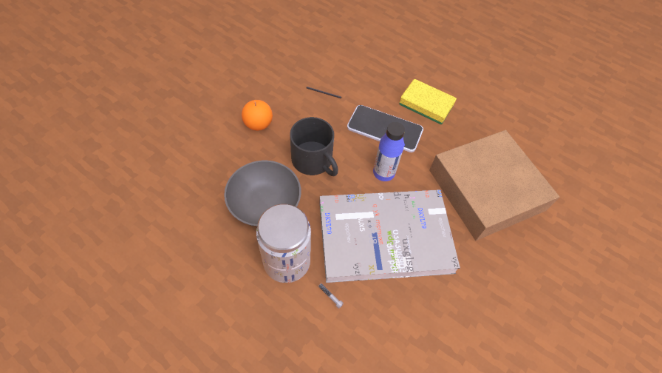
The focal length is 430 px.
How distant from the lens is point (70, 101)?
89.5 centimetres

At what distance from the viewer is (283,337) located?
670 mm

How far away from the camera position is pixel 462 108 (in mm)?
935

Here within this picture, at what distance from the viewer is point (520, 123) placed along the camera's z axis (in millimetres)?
920

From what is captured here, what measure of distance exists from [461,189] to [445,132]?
0.590 feet

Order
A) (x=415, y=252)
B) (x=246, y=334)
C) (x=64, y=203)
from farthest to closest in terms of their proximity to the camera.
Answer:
(x=64, y=203) → (x=415, y=252) → (x=246, y=334)

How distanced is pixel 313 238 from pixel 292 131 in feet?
0.66

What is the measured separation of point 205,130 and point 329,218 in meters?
0.33

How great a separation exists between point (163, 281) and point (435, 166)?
52.4 centimetres

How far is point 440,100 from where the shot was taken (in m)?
0.91

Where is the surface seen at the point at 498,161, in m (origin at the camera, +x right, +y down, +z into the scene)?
(0.311, -0.046, 0.798)

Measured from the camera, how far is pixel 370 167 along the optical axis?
0.84m

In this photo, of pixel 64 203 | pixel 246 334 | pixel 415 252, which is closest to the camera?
pixel 246 334

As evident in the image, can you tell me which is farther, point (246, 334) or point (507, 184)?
point (507, 184)

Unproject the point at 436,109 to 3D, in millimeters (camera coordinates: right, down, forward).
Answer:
(220, -161, 897)

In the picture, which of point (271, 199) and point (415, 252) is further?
point (271, 199)

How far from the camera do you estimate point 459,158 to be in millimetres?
798

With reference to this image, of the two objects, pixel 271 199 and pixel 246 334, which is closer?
pixel 246 334

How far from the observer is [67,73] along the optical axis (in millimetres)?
934

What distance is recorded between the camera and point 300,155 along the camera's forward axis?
30.71 inches

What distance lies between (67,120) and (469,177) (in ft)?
2.61

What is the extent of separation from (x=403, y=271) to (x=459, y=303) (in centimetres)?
10.9

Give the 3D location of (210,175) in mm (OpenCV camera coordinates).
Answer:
(-229, -20, 817)
